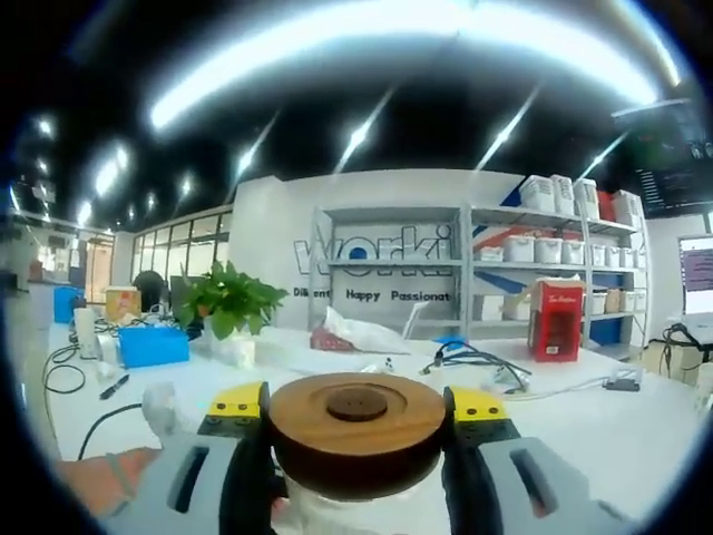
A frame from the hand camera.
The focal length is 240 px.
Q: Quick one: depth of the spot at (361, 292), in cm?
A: approximately 283.1 centimetres
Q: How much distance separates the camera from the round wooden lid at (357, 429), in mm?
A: approximately 68 millimetres
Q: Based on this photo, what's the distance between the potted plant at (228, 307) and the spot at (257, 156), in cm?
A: approximately 314.8 centimetres
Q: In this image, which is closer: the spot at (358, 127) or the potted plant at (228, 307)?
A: the potted plant at (228, 307)
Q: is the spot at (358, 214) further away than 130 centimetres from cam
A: yes
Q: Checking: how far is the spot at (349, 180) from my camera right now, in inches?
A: approximately 118.6 inches
